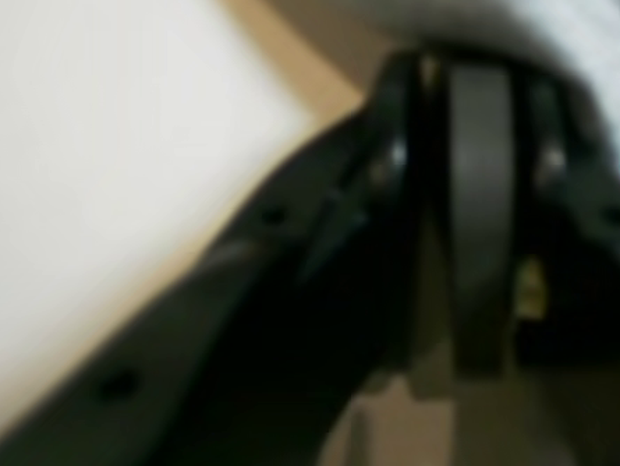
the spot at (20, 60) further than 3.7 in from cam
yes
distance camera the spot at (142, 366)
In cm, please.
Looks like 7.0 cm.
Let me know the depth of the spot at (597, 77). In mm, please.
Close to 98 mm.
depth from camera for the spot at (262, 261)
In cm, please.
Looks like 8.1 cm.
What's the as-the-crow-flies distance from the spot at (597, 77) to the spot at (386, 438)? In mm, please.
It's about 67 mm.
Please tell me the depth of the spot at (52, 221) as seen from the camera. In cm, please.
The depth is 13.1 cm.
